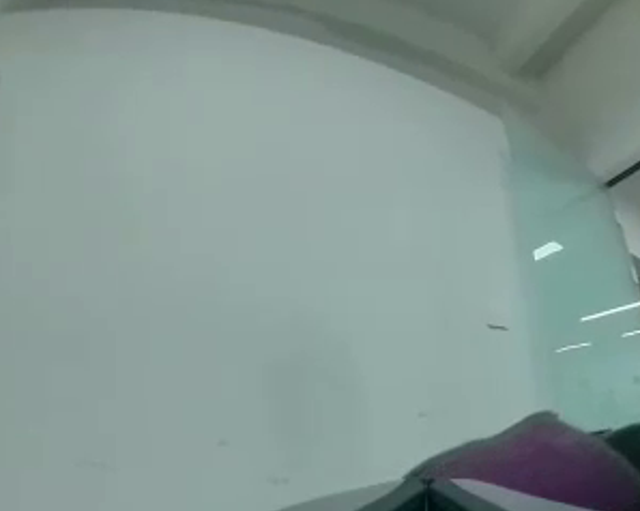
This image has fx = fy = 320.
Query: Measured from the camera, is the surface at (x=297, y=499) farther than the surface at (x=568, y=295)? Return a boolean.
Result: False
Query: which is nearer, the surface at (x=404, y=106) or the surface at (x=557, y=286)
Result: The surface at (x=557, y=286)
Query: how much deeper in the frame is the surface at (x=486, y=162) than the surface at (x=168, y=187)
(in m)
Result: 0.370 m
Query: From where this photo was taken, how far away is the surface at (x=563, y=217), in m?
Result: 1.241 m
